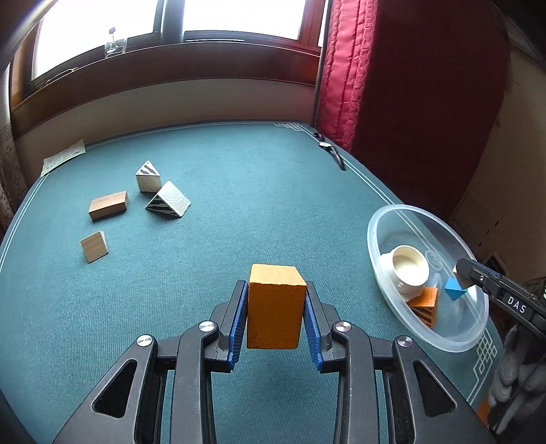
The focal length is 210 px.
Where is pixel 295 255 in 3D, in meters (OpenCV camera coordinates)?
(0.024, 0.027, 0.224)

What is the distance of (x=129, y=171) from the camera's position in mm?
294

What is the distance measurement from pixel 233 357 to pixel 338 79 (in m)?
0.586

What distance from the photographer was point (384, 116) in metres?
0.413

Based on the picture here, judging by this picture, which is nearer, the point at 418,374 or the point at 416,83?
the point at 418,374

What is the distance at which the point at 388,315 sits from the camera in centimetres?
18.3

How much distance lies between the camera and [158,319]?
0.150m

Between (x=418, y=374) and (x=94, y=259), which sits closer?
(x=418, y=374)

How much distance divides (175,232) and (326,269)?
17.2cm

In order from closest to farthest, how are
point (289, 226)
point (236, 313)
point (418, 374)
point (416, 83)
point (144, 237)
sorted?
1. point (418, 374)
2. point (236, 313)
3. point (144, 237)
4. point (289, 226)
5. point (416, 83)

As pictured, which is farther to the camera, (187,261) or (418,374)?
(187,261)

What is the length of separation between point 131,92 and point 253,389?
649mm

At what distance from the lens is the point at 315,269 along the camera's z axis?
0.705 feet

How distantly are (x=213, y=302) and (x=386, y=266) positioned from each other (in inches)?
6.67

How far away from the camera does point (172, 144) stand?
1.236 feet

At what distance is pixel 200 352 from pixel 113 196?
27.0 cm

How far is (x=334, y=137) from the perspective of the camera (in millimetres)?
504

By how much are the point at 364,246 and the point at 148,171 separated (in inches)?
12.10

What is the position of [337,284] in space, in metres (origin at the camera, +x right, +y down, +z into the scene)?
(0.066, 0.055, 0.205)

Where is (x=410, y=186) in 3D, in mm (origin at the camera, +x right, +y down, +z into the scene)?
(525, -170, 670)

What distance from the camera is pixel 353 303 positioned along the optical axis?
19.2 centimetres

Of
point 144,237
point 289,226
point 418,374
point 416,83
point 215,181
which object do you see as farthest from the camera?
point 416,83

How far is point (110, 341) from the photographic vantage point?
122mm
